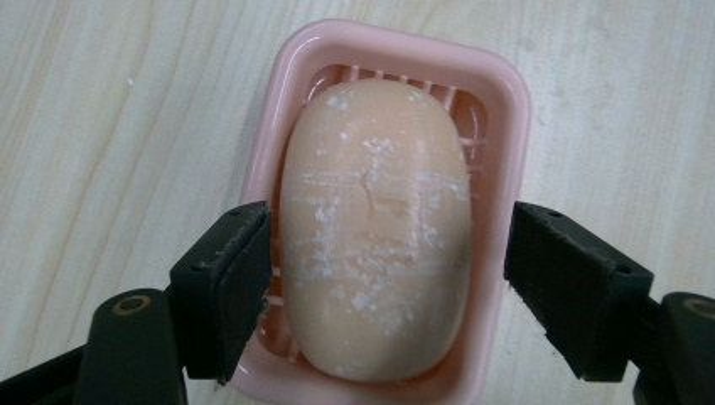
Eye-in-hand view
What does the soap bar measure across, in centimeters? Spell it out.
six centimetres
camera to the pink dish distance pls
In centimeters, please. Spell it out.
thirteen centimetres
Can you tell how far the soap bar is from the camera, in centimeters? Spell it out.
ten centimetres
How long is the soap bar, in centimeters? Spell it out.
nine centimetres
